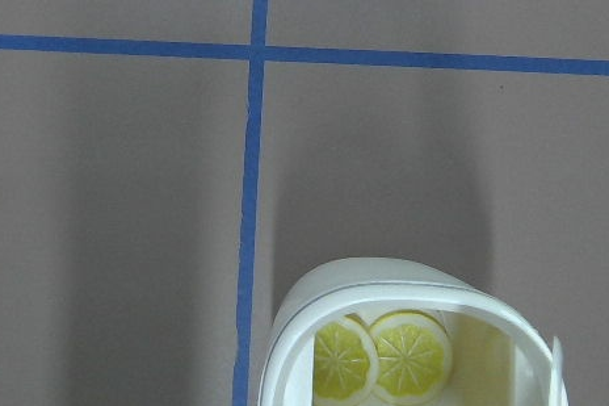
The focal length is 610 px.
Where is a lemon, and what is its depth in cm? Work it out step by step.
Pixel: (411, 343)
Edges: (379, 360), (451, 355)
Size in the image = sqrt((451 - 379)^2 + (360 - 355)^2) = 72 px
Actual size: about 4.7 cm
Distance = focal length * actual size / size in the image = 610 * 4.7 / 72 = 39.8 cm
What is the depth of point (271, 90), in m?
0.411
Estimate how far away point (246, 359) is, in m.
0.402
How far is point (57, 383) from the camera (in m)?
0.402
